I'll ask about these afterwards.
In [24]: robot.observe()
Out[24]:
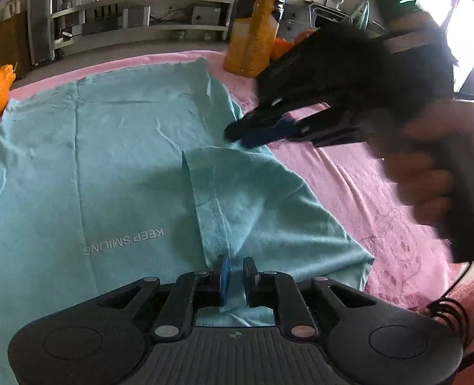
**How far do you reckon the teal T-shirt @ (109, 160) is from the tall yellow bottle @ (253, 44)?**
32.0 cm.

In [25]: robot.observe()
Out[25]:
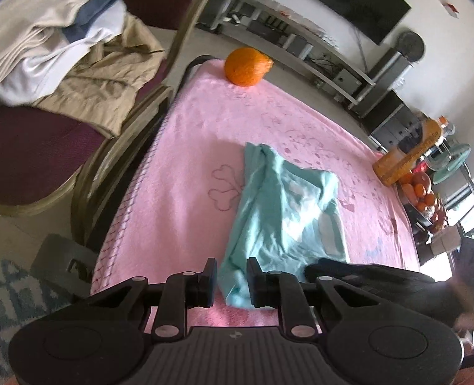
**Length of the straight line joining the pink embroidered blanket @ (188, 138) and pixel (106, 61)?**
16.9 cm.

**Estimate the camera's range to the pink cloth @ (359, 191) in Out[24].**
25.0 cm.

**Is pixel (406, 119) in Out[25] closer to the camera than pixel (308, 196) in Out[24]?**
No.

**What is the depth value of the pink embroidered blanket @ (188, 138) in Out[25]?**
32.4 cm.

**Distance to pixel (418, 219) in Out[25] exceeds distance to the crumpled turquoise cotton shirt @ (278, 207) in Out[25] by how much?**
32.7 cm.

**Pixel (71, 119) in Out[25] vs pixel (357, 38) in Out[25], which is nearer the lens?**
Pixel (71, 119) in Out[25].

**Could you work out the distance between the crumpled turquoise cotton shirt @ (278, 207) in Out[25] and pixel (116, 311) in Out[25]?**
23.8 cm.

